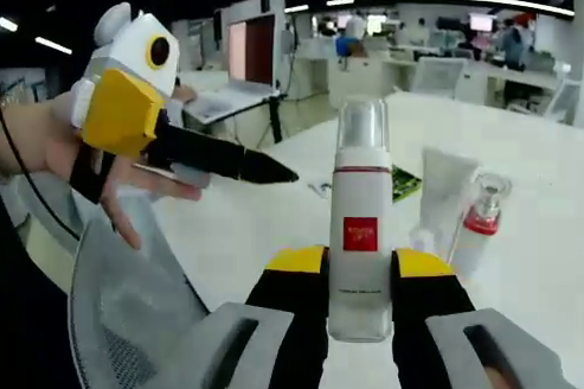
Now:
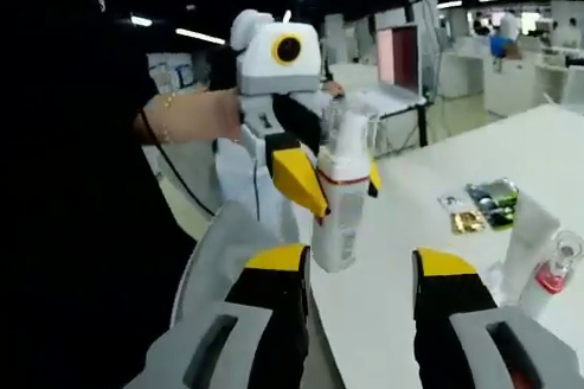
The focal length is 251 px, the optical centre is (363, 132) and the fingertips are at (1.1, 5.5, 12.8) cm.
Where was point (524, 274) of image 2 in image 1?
[450, 226]
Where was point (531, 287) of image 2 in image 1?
[462, 235]
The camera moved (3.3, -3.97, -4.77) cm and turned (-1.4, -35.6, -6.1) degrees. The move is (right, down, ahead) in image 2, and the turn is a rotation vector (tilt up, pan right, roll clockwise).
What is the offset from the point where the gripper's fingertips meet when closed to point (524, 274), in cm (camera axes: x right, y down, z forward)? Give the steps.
In image 1: (450, 226)
Lens distortion: too large to triangulate
Depth by eye ≈ 20.1 cm
Right of the camera ≈ 17.7 cm
Down from the camera ≈ 15.6 cm
Offset = (right, down, depth) − fingertips = (17.7, 15.6, 20.1) − (1.1, 5.5, 12.8) = (16.6, 10.1, 7.3) cm
Between the fingers? no
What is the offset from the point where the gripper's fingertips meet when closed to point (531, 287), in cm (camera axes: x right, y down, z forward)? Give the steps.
In image 1: (462, 235)
Lens distortion: too large to triangulate
Depth by eye ≈ 18.2 cm
Right of the camera ≈ 17.7 cm
Down from the camera ≈ 16.3 cm
Offset = (right, down, depth) − fingertips = (17.7, 16.3, 18.2) − (1.1, 5.5, 12.8) = (16.6, 10.8, 5.4) cm
Between the fingers? no
